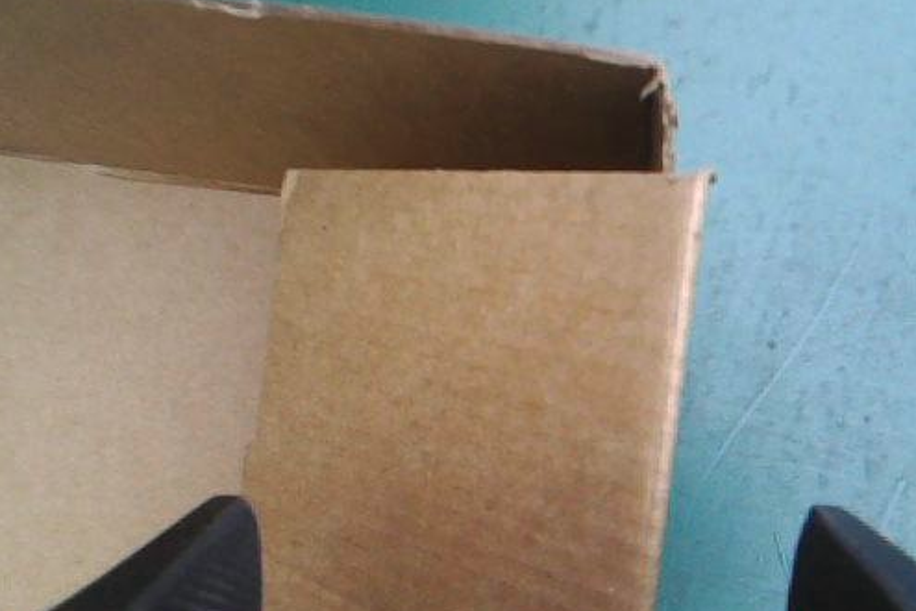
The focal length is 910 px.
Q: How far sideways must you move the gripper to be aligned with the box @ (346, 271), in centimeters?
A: 3.5 left
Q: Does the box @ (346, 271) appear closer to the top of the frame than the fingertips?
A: yes
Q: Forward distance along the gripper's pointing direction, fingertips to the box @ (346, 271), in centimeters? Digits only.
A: 6.9
